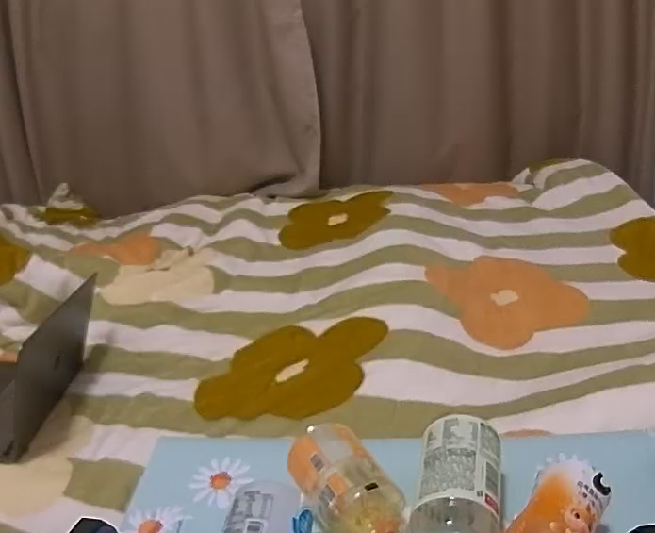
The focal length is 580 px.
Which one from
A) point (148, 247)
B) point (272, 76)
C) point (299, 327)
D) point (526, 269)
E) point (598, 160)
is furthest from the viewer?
point (598, 160)

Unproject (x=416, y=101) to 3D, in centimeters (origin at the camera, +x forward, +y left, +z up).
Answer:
(155.0, -23.5, 46.0)

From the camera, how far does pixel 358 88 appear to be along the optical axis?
1555 millimetres

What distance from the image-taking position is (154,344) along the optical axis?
100.7 cm

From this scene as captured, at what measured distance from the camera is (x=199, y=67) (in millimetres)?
1466

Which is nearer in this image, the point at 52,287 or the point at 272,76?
the point at 52,287

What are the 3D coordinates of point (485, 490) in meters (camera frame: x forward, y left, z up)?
(0.357, -0.105, -0.147)

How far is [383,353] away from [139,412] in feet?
1.260

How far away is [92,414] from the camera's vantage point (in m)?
0.856

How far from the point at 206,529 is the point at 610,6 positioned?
1.567m

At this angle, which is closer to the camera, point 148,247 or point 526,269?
point 526,269

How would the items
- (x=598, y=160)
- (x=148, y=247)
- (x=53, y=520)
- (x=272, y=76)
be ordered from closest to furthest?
(x=53, y=520) < (x=148, y=247) < (x=272, y=76) < (x=598, y=160)

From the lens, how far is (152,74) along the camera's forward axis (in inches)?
58.14

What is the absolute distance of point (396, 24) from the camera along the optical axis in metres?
1.443

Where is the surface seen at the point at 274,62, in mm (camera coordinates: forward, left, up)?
(1393, 136, 513)

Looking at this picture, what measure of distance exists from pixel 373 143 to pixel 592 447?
127.4cm

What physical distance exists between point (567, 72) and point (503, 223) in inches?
23.69

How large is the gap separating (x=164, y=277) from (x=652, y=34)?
1.371m

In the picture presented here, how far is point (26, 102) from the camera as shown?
153.9 centimetres

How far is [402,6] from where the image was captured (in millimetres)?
1416

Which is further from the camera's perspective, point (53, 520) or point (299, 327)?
point (299, 327)

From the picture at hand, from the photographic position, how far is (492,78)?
1.511 m

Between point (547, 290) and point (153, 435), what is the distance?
2.366 ft
